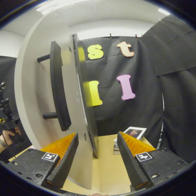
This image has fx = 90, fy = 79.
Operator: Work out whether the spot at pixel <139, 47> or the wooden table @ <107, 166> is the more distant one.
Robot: The spot at pixel <139, 47>
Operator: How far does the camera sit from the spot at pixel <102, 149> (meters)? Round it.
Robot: Approx. 0.59 m
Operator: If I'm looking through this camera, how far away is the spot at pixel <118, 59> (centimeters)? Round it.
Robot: Approx. 91 cm
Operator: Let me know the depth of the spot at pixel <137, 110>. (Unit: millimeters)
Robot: Approx. 897 mm
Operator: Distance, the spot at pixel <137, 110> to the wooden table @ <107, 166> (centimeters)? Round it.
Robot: Approx. 72 cm
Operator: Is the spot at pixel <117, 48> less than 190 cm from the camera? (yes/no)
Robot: Yes
